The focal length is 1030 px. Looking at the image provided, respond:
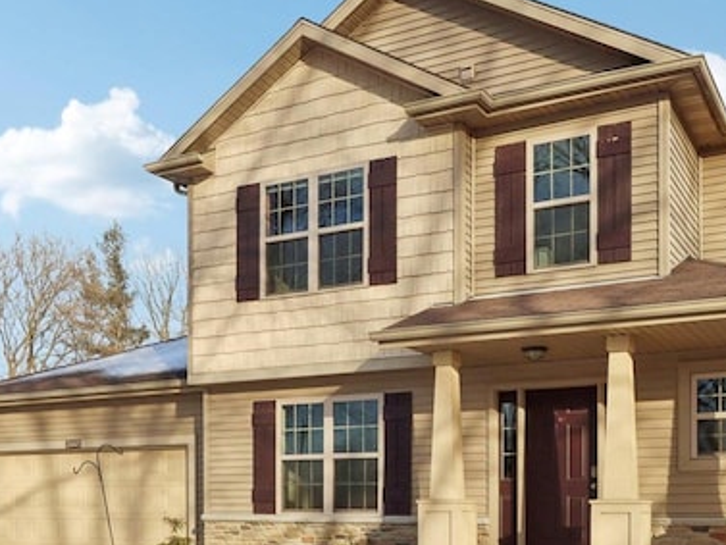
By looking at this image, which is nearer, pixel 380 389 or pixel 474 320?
pixel 474 320

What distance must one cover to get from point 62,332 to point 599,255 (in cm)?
2834

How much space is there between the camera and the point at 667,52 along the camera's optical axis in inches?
404

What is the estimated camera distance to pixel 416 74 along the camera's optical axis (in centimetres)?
1149

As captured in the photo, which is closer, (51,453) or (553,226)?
(553,226)

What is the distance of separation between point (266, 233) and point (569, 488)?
4753mm

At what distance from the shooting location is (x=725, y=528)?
977cm

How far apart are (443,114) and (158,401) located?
5.83 meters

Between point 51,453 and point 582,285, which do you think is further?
point 51,453

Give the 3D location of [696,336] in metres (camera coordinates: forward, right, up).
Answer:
(9.61, 3.16, -0.60)

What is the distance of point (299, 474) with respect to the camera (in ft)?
40.4

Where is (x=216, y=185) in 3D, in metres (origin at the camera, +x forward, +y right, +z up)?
(13.24, -1.83, 1.09)

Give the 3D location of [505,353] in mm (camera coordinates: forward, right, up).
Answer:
(10647, 1479, -840)

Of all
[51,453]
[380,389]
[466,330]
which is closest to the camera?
[466,330]

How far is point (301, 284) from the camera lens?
40.6ft

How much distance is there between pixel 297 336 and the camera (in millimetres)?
12273

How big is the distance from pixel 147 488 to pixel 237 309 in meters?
3.14

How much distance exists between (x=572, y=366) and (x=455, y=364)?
1302 millimetres

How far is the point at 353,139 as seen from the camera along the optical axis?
12.1 meters

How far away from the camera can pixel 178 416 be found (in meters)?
14.0

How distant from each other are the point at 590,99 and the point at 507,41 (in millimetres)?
1756

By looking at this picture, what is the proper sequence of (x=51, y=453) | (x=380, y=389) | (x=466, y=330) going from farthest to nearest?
(x=51, y=453), (x=380, y=389), (x=466, y=330)

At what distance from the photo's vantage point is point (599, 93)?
34.5ft
